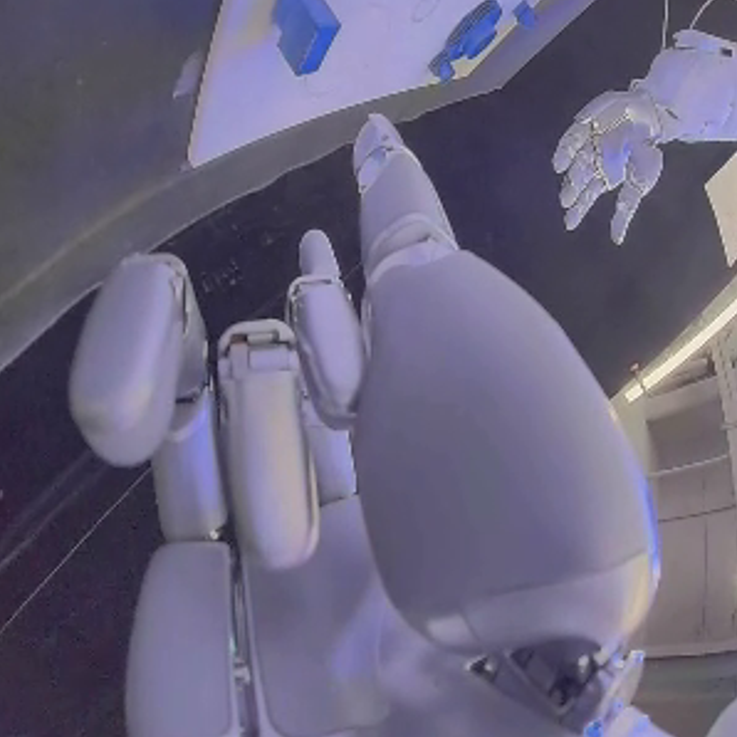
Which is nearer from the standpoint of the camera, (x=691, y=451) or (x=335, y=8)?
(x=335, y=8)

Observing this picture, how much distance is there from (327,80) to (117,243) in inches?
5.71

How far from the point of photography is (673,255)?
79.9cm

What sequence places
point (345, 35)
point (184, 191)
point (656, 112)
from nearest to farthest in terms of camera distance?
point (345, 35), point (184, 191), point (656, 112)

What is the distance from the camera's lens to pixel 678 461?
6.721 feet

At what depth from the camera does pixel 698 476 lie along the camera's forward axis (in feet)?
6.195

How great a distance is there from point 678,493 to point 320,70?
3394 mm

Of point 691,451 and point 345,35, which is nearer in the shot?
point 345,35

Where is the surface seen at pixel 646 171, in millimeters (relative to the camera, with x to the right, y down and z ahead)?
(300, -160, 249)

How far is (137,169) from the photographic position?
0.401ft

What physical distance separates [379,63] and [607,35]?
0.779m

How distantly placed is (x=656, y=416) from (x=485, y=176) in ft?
9.711

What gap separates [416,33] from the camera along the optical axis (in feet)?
0.596

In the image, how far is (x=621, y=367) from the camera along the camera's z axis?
1014mm

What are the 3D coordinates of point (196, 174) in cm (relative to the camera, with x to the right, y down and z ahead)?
(-10.2, -8.4, 16.5)

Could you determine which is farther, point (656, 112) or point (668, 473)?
point (668, 473)

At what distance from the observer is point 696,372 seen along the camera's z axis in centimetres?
221.3

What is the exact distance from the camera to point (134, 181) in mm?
127

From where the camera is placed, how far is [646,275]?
2.824ft

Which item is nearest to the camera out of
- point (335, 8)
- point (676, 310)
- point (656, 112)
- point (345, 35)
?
point (335, 8)

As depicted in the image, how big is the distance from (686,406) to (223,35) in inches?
141.10

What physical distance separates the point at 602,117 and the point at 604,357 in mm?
989

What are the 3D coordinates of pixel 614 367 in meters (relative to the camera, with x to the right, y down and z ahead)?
(0.903, 0.032, 1.022)
